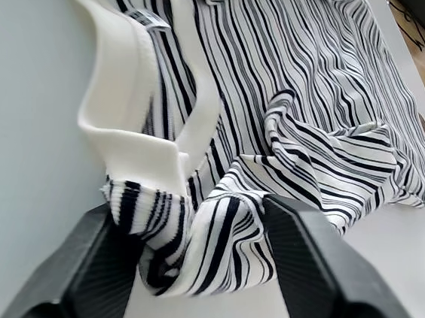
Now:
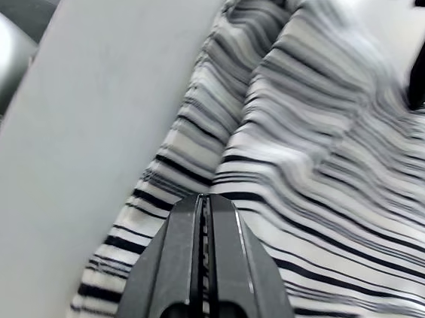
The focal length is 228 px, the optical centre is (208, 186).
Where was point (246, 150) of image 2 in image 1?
out of view
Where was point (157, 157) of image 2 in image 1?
moved
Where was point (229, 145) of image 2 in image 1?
out of view
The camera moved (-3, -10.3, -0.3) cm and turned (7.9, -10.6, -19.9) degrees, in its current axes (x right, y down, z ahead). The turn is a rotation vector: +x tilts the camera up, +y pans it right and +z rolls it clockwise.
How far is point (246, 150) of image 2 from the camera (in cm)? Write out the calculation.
Match in image 1: out of view, so can't triangulate
Estimated depth ~ 11.0 cm
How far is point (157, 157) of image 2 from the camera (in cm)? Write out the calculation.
Match in image 1: it moved, so can't triangulate
Estimated depth ~ 10.4 cm
